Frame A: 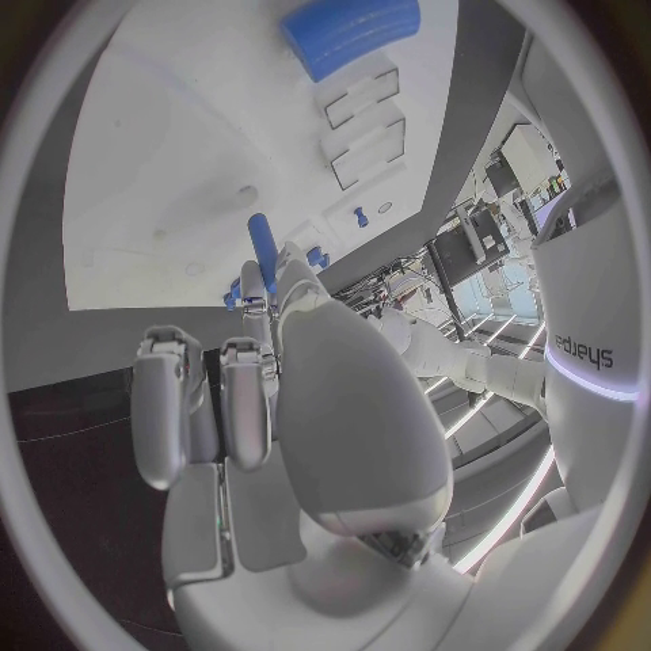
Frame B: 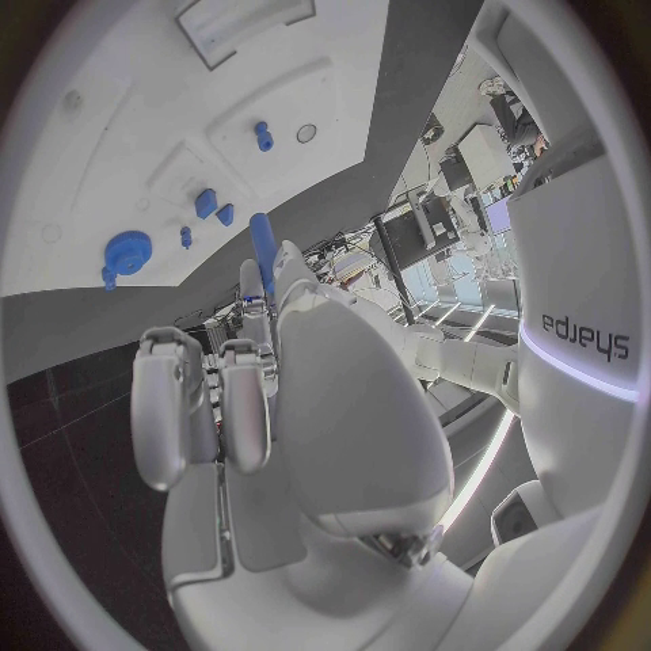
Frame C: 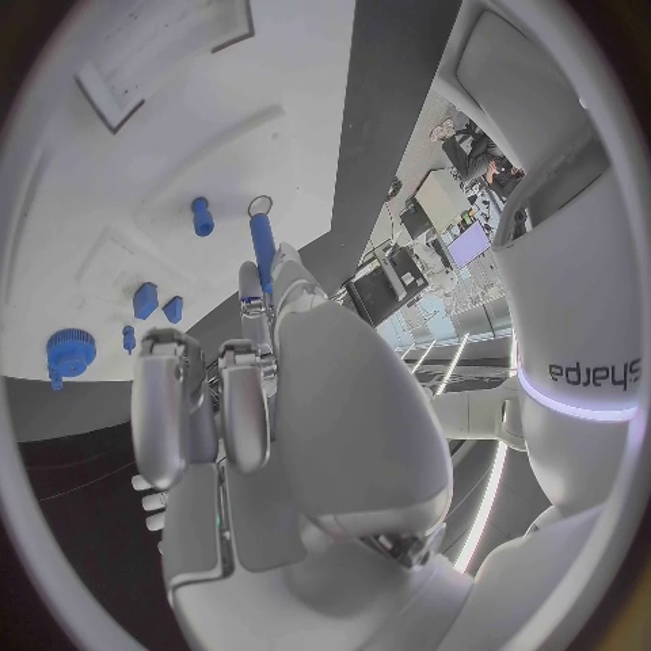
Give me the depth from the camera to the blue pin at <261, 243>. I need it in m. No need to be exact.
0.13 meters
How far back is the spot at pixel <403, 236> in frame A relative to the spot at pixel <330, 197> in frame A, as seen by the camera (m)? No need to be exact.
0.23 meters
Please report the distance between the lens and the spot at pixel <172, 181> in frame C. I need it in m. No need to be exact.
0.08 meters
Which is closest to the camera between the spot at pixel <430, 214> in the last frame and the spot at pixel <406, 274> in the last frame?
the spot at pixel <406, 274> in the last frame
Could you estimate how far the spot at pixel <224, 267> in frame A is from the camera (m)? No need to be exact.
0.21 meters
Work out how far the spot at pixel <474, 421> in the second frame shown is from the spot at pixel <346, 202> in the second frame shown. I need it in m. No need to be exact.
3.48 meters
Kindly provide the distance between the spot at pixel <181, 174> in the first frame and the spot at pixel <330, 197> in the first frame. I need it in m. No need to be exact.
0.14 meters
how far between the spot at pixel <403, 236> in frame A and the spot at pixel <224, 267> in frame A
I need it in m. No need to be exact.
0.40 meters
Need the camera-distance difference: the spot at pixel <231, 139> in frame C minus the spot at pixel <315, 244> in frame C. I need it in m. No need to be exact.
-0.19 meters
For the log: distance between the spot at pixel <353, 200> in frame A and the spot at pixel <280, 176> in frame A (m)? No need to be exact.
0.10 meters
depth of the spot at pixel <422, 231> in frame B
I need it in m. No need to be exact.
1.05 meters
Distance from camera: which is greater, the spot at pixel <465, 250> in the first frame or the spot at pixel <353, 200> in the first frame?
the spot at pixel <465, 250> in the first frame
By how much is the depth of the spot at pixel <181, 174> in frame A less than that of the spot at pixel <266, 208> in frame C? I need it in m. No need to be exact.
0.06 meters
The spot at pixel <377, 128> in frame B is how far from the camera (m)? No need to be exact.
0.18 meters
